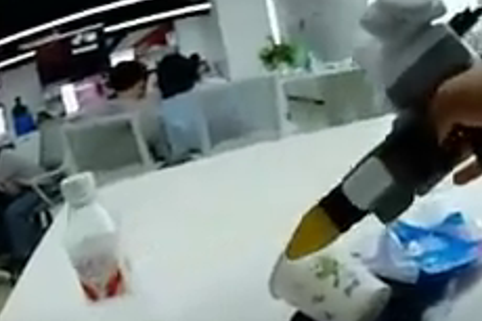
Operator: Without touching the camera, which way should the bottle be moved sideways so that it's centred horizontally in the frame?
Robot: Right
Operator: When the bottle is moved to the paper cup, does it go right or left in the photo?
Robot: Right
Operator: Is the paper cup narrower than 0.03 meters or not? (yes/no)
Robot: No
